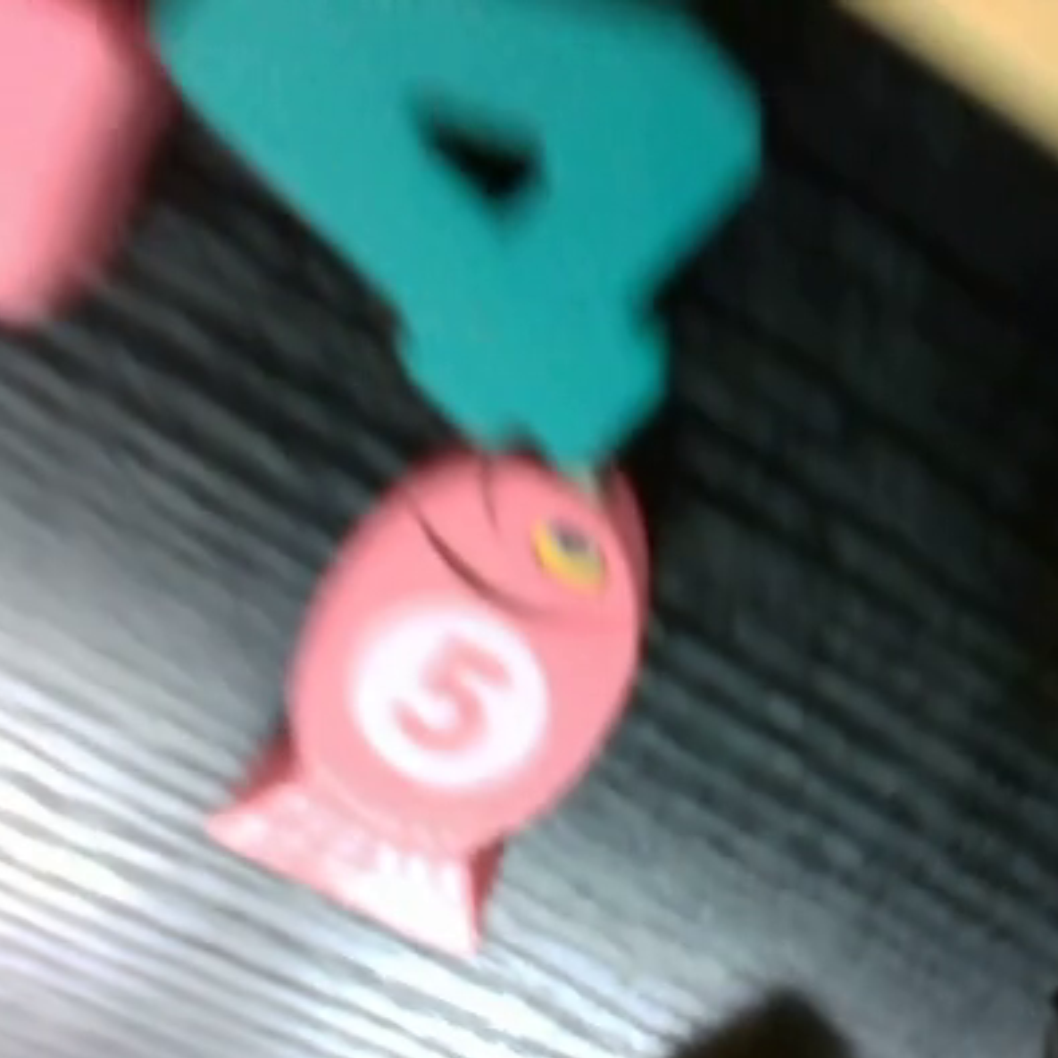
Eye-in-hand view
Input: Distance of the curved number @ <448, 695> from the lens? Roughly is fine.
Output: It's roughly 12 cm from the lens.
